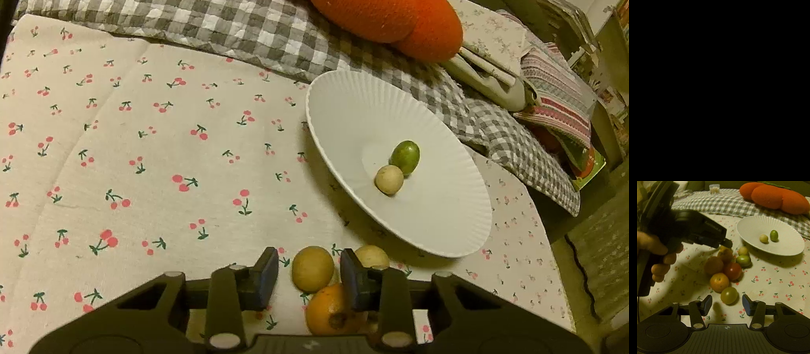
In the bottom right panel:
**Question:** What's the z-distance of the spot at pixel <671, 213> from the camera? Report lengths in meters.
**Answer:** About 0.101 meters.

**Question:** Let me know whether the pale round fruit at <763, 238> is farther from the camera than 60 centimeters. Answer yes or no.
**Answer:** no

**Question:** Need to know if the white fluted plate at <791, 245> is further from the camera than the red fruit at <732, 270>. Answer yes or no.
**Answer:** yes

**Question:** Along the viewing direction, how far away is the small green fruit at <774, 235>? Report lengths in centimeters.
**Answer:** About 25.4 centimeters from the camera.

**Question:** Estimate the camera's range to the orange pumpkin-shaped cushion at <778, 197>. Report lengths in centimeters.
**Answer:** About 25.7 centimeters.

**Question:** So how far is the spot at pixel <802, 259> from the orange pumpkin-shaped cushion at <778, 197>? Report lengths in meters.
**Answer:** Somewhere around 0.243 meters.

